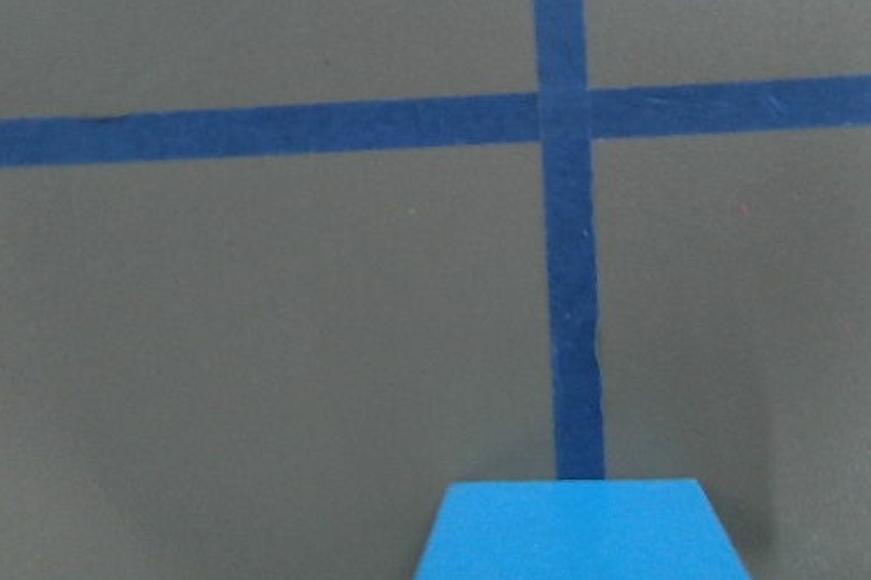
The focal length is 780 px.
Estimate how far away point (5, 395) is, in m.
0.165
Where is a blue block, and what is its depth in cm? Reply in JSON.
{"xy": [565, 543], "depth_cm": 12.8}
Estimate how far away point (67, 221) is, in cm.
16.4
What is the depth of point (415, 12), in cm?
16.1
